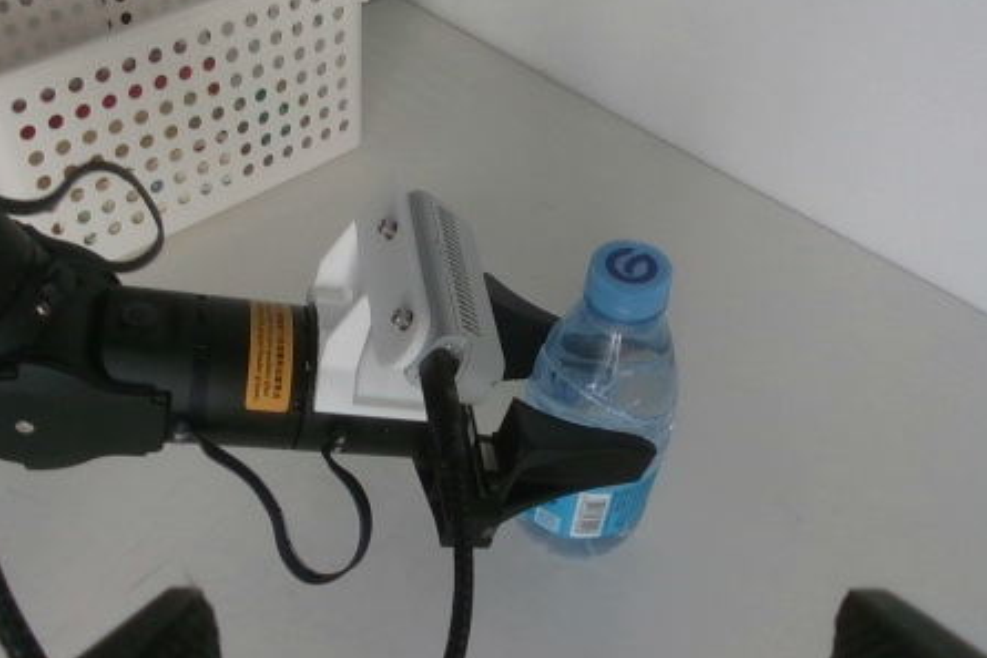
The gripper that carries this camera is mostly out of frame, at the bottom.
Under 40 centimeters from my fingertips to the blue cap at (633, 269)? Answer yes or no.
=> yes
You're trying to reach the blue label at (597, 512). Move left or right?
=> right
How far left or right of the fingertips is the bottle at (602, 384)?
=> 42 millimeters right
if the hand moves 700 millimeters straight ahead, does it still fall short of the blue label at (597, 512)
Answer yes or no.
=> no
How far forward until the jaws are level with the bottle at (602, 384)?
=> 273 millimeters
